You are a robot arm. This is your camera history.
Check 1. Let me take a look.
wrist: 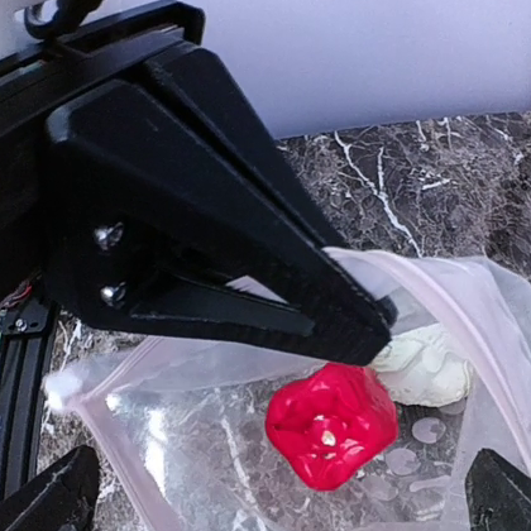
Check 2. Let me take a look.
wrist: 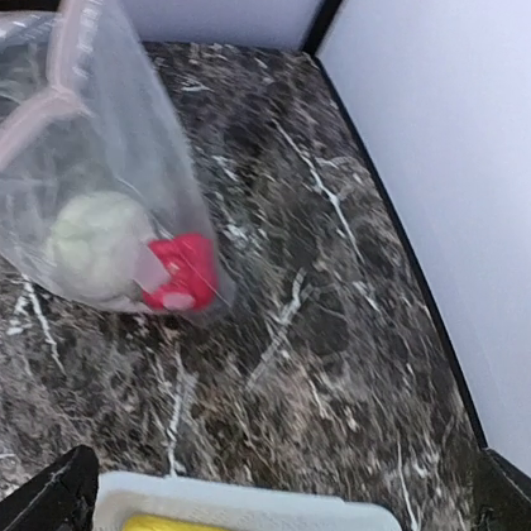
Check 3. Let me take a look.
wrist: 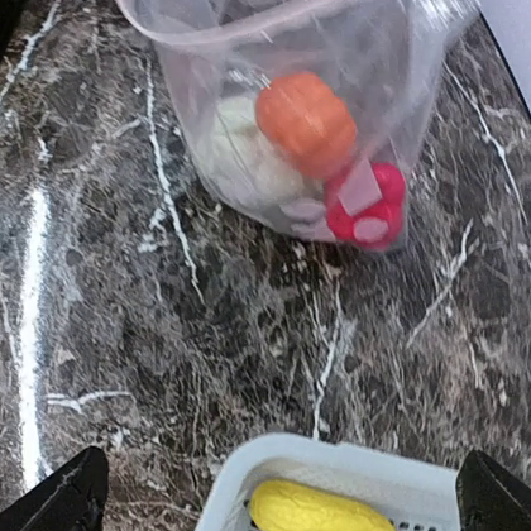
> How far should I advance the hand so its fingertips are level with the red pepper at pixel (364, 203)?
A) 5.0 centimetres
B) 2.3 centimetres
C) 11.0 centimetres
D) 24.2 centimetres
D
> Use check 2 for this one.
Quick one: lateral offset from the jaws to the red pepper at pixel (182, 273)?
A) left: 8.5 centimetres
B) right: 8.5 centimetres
A
